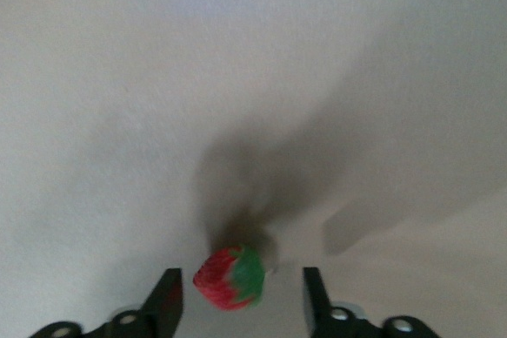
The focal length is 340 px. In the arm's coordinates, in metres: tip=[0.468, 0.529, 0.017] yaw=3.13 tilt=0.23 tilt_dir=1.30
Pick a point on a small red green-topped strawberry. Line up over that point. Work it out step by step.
Small red green-topped strawberry: at (230, 277)
Spot straight below the gripper: (242, 280)
Error right in the picture ≈ -0.004 m
Error up in the picture ≈ 0.012 m
Picture right, in the arm's axes = (cos(yaw), sin(yaw)) = (cos(3.13), sin(3.13)) = (-1.000, 0.012)
Picture up, in the arm's axes = (-sin(yaw), cos(yaw)) = (-0.012, -1.000)
Move = error right × picture right + error up × picture up = -0.004 × (-1.000, 0.012) + 0.012 × (-0.012, -1.000) = (0.004, -0.012) m
Target = tip + move = (0.468, 0.529) + (0.004, -0.012) = (0.472, 0.517) m
Distance to move = √(0.004² + (-0.012)²) = 0.013 m
Lined up already (within 0.02 m)? 0.013 < 0.02, so yes
